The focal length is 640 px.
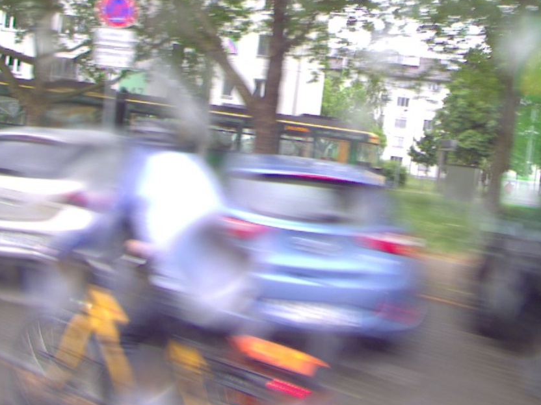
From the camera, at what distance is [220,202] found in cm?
257

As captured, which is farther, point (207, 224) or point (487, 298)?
point (487, 298)

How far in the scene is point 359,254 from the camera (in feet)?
15.1

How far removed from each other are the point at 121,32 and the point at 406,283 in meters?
8.35

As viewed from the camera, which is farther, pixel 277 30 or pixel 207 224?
pixel 277 30

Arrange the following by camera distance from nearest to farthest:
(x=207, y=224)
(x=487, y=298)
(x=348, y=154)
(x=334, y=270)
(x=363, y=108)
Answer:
1. (x=207, y=224)
2. (x=334, y=270)
3. (x=487, y=298)
4. (x=348, y=154)
5. (x=363, y=108)

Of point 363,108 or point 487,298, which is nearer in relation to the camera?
point 487,298

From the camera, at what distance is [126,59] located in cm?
1137

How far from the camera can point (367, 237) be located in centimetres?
461

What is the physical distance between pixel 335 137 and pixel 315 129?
39.5 inches

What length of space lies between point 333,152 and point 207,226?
91.5 feet

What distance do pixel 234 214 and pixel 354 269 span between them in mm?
2165

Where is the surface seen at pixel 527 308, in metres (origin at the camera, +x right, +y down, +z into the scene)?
(1.98, 0.78, 4.82)

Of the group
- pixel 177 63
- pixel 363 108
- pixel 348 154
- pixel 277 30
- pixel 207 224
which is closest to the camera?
pixel 207 224

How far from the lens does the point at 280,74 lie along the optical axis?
16.9 m

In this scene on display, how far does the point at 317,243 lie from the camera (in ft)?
14.8

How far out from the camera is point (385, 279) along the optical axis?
4.58 m

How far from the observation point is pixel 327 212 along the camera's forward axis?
4976mm

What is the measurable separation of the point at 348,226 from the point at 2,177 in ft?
10.3

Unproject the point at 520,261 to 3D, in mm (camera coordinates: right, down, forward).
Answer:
(1980, 449, 4965)

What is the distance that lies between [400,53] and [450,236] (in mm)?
11127

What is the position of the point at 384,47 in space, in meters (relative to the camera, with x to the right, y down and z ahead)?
(3.90, -5.09, 21.42)

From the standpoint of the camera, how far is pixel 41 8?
25.9 metres
